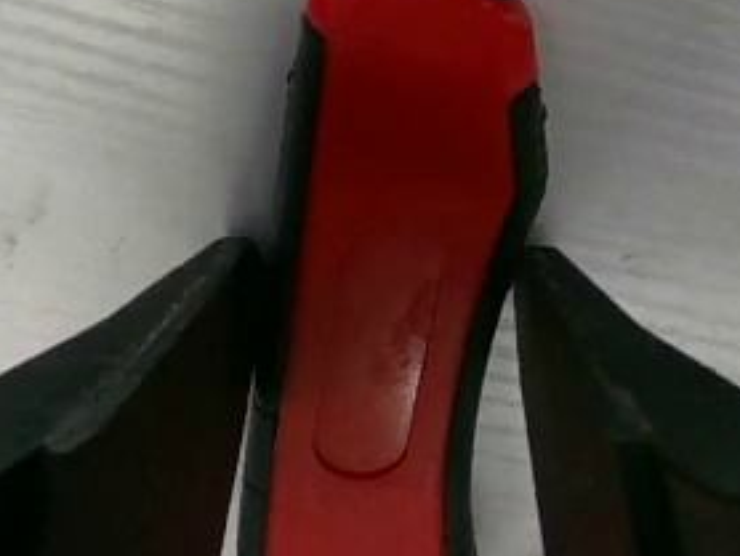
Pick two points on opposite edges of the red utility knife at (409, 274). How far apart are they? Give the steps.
Real size ≈ 2.9 cm
Endpoints: (274, 259), (507, 285)
Size in pixels = √((507 − 274)² + (285 − 259)²) = 234 px
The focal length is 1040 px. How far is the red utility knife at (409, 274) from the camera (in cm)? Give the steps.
Depth = focal length × real size ÷ size in pixels = 1040 × 2.9 ÷ 234 = 12.9 cm
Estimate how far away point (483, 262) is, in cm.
12.7
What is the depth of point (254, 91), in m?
0.132
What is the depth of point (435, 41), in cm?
11.4
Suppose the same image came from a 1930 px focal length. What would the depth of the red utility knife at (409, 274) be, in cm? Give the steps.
Depth = focal length × real size ÷ size in pixels = 1930 × 2.9 ÷ 234 = 23.9 cm
